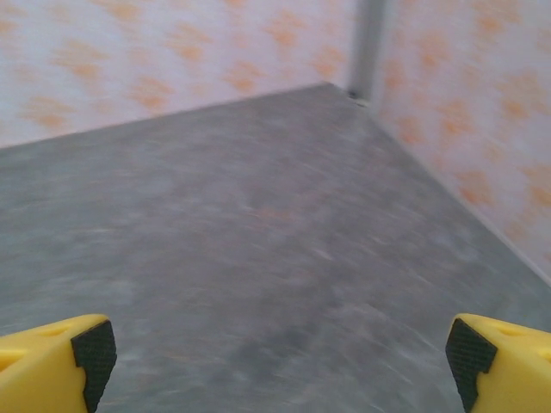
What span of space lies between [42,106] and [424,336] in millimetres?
542

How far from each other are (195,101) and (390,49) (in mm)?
312

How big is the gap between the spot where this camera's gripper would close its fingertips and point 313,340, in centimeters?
18.7

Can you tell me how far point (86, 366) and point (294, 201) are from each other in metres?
0.303

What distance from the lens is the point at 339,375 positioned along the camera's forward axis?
0.801ft

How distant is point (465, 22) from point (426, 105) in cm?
11.6

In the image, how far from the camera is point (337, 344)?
261 mm

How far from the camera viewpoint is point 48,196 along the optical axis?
39.5cm

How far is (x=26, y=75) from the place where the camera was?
0.434 m

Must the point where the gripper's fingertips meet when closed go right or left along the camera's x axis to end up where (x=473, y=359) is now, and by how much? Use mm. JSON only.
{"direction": "right", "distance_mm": 47}

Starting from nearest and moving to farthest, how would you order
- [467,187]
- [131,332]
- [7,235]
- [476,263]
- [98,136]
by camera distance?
[131,332] → [476,263] → [7,235] → [467,187] → [98,136]

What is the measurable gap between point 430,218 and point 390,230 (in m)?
0.048

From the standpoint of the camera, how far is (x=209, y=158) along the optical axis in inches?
17.18

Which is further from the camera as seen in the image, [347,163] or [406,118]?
[406,118]

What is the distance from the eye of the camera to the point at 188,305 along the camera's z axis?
28.8cm

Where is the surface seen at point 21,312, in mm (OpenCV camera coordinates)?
(-223, 95, 289)

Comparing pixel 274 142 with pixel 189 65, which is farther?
pixel 189 65

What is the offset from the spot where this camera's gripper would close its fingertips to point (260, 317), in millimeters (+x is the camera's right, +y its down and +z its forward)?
(-16, 60, 185)

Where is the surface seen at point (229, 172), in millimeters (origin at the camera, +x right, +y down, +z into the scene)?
(-61, -39, 416)

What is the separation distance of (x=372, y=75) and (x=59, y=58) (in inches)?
18.04

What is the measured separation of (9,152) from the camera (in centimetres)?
46.4

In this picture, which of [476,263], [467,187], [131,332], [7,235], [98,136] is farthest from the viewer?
[98,136]

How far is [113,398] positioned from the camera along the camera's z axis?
0.238 meters

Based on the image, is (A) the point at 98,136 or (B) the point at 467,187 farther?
(A) the point at 98,136

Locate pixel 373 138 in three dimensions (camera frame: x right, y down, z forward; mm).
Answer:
(128, -88, 457)

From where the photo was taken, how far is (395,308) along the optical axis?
0.280 meters

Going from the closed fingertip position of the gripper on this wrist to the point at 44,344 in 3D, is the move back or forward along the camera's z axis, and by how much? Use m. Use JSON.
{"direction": "back", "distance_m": 0.021}
